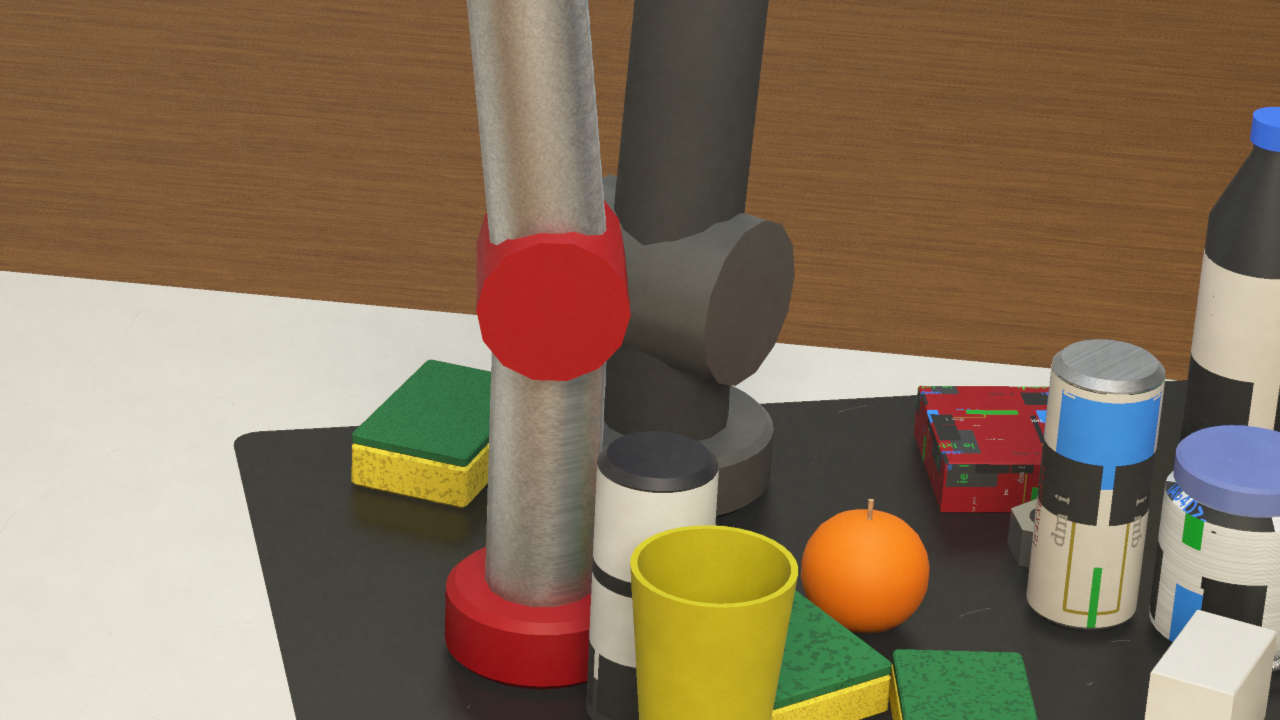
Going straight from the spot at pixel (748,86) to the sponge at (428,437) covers 0.24 meters.
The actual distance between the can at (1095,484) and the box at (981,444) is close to 0.15 meters.
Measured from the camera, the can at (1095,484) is 1.55 meters away.
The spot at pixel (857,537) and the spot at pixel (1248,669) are 0.19 meters apart.
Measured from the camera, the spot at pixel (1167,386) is 1.84 meters away.
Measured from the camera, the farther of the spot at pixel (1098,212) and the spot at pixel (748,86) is the spot at pixel (1098,212).
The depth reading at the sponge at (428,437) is 1.68 meters.
